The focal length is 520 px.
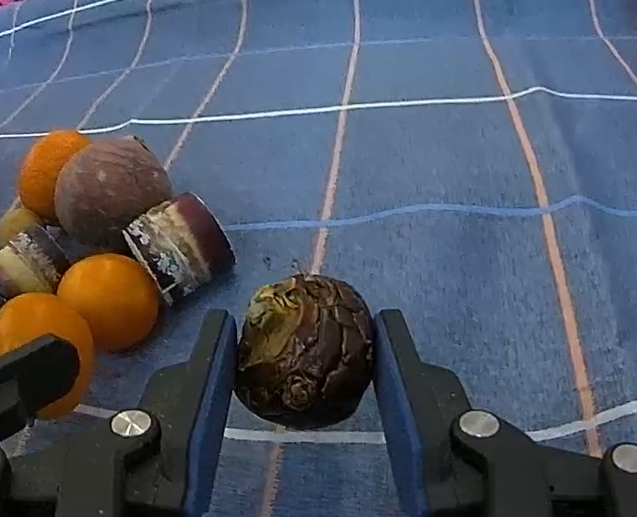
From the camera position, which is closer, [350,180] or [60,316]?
[60,316]

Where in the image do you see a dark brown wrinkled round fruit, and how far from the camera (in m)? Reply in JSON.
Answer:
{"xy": [303, 352], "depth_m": 0.107}

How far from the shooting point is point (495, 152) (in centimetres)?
21.9

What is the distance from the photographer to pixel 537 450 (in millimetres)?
74

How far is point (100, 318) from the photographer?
15.8 centimetres

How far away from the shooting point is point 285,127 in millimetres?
266

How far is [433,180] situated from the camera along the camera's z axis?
0.700 ft

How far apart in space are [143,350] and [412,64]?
227 mm

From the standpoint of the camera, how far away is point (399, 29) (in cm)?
33.3

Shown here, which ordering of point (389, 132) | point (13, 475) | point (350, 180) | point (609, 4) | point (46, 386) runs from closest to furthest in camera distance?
1. point (13, 475)
2. point (46, 386)
3. point (350, 180)
4. point (389, 132)
5. point (609, 4)

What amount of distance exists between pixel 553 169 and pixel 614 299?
71 millimetres

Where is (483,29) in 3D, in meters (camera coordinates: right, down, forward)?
(0.117, -0.156, 0.323)

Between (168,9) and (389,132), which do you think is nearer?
(389,132)

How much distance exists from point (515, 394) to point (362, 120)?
6.50 inches

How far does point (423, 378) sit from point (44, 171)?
19.1cm

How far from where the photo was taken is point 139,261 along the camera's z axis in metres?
0.18

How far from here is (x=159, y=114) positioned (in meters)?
0.30

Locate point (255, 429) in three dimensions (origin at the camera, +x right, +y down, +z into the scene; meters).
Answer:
(-0.018, 0.051, 0.147)
